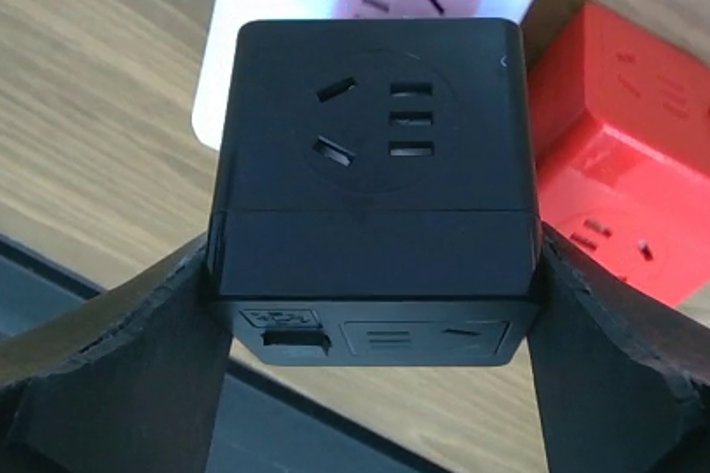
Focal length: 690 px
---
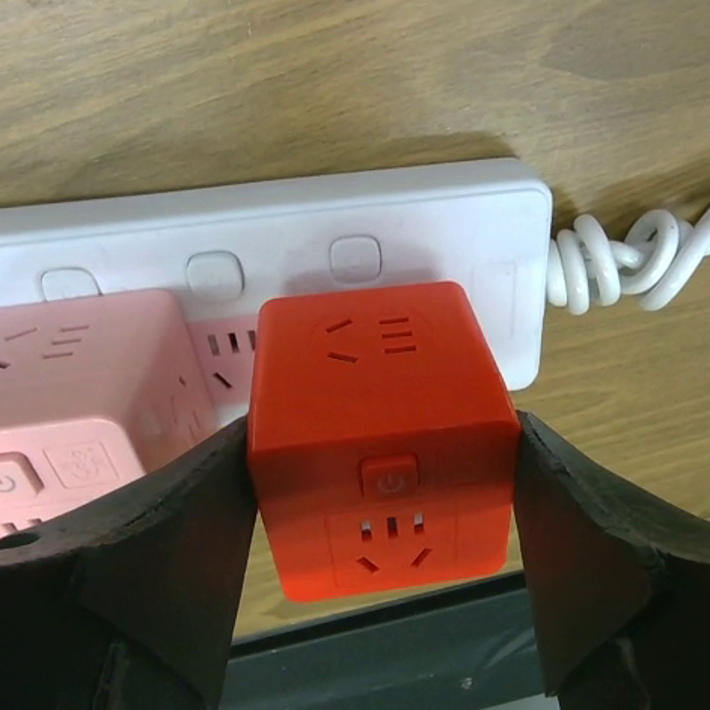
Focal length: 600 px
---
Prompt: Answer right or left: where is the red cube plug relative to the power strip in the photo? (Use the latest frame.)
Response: right

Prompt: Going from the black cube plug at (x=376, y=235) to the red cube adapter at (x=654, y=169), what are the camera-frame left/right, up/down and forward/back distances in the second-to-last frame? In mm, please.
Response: right by 63 mm / up by 10 mm / forward by 38 mm

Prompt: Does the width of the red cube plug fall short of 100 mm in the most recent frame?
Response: yes

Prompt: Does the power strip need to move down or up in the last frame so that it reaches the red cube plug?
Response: down

